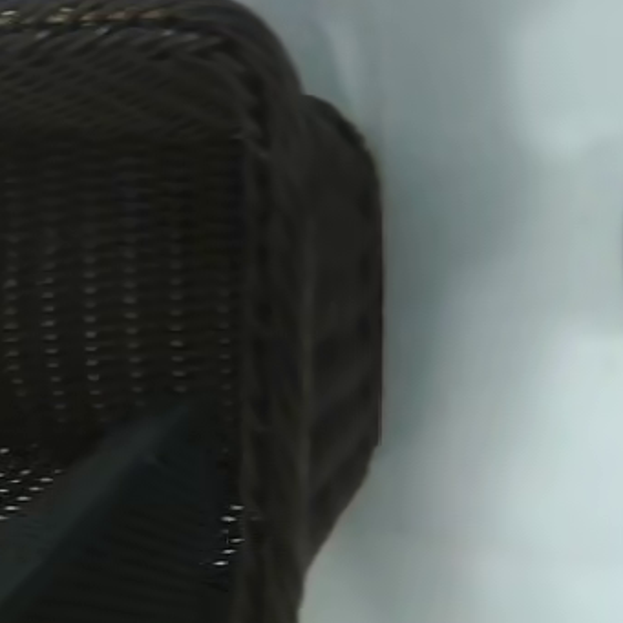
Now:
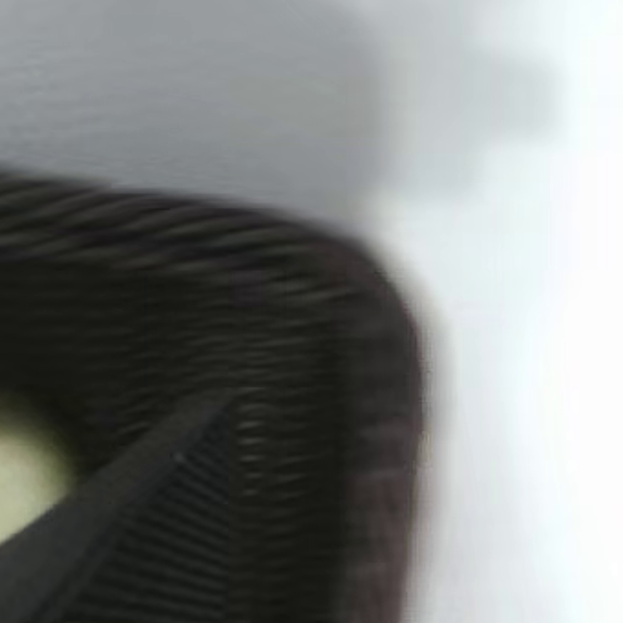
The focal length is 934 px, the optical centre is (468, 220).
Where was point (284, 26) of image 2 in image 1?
out of view
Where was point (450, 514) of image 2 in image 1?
[428, 344]
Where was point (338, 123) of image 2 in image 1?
out of view
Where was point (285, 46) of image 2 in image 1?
out of view
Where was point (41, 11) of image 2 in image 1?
out of view
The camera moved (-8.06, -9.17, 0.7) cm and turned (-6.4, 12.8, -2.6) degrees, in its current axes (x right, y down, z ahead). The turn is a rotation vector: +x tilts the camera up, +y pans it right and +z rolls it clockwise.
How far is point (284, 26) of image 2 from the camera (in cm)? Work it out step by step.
Same point in image 1: out of view, so can't triangulate
Depth ≈ 30.9 cm
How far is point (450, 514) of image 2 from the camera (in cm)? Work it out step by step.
Same point in image 1: (428, 344)
Lens distortion: small
With the camera's turn undone = (428, 344) rotated by (6.4, -12.8, 2.6) degrees = (211, 234)
Parallax in y = 234 - 514 = -280 px
Pixels from centre = 234 - 220 = 14 px
Depth = (focal length * move down - pixels from centre * move ahead) / parallax = (934 * (-9.17) - 14 * 0.7) / (-280) = (-8564.78 - 9.8) / (-280) = -8574.58 / (-280) = 30.6 cm
